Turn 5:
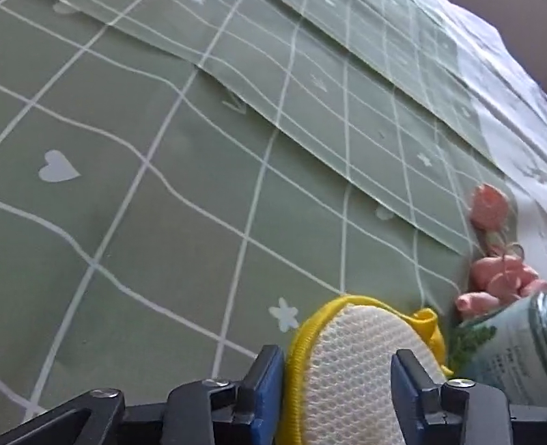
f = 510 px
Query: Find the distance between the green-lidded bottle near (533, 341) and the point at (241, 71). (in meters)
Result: Estimated: 0.200m.
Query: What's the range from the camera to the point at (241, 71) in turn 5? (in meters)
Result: The camera is 0.272m from the point at (241, 71) in turn 5.
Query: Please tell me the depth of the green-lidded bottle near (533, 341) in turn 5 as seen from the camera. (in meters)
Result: The green-lidded bottle near (533, 341) in turn 5 sits about 0.189m away.
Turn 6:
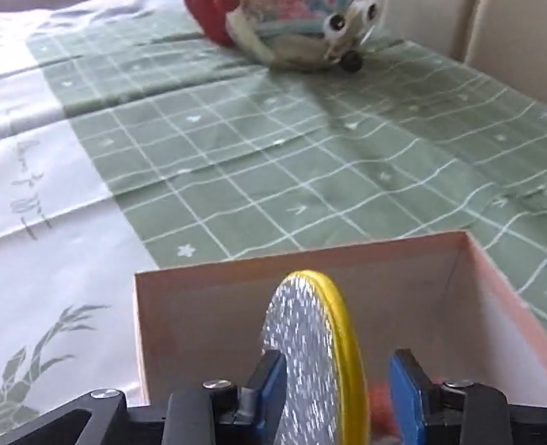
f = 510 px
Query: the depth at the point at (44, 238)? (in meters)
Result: 0.371m or so.
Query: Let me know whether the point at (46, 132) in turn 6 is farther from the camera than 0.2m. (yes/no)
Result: yes
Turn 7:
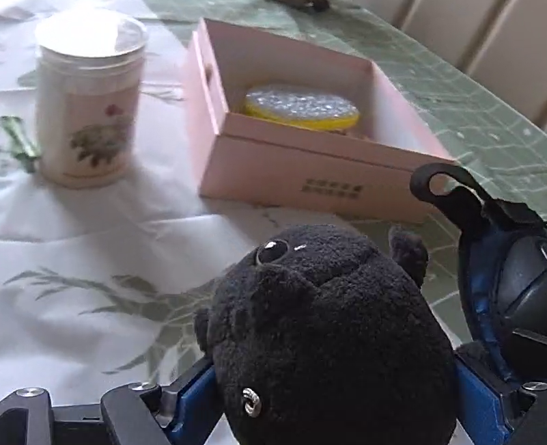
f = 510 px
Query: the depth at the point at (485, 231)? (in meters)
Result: The camera is 0.228m from the point at (485, 231).
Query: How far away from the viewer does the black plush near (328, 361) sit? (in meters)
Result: About 0.096m.
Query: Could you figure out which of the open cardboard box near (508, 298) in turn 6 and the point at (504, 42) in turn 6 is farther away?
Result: The more distant is the point at (504, 42) in turn 6.
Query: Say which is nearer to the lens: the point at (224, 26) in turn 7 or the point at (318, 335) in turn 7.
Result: The closer one is the point at (318, 335) in turn 7.
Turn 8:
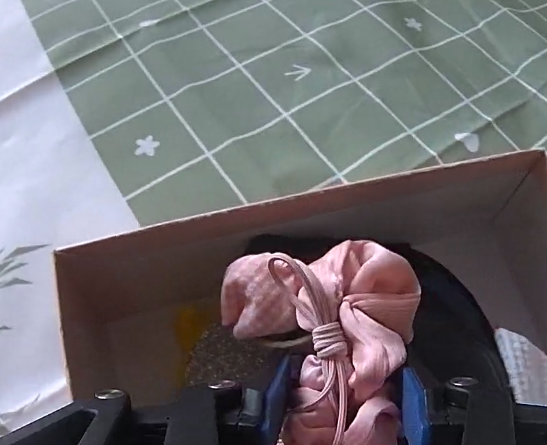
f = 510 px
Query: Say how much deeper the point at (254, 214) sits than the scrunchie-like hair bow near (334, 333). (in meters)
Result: About 0.036m further away.
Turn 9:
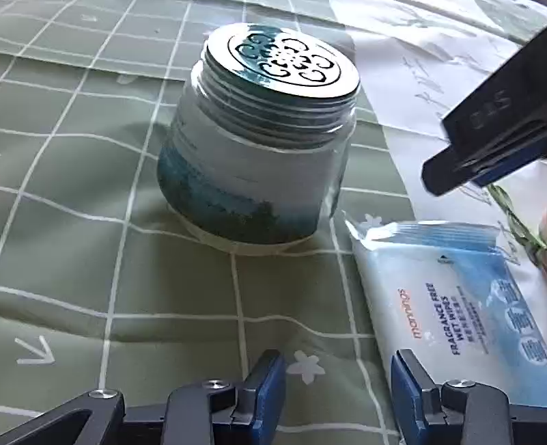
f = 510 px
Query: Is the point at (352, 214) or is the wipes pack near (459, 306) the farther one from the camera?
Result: It would be the point at (352, 214).
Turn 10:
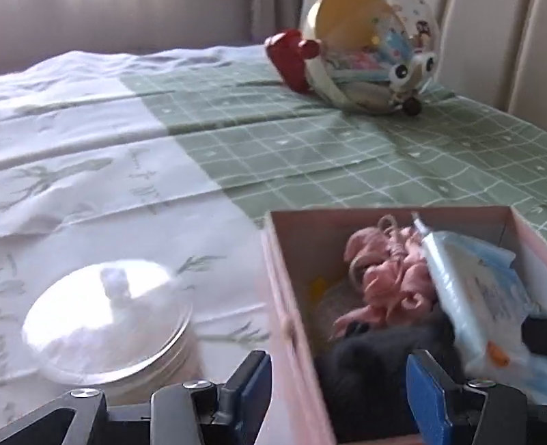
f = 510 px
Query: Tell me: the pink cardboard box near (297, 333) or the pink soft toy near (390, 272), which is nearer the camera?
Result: The pink cardboard box is in front.
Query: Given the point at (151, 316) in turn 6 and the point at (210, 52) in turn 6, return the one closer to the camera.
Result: The point at (151, 316) in turn 6.
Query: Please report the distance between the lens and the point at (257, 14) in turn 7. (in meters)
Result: The camera is 0.768m from the point at (257, 14) in turn 7.
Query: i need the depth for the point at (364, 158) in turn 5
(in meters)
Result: 0.305m.
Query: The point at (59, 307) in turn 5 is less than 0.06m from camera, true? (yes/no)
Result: no
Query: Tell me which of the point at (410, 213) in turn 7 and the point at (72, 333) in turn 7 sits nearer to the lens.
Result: The point at (72, 333) in turn 7 is nearer.
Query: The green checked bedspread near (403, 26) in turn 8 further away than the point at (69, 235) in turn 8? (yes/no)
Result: yes
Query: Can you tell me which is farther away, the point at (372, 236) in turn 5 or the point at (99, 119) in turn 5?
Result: I think the point at (372, 236) in turn 5.
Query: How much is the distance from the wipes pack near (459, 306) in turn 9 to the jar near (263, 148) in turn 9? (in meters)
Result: About 0.105m apart.
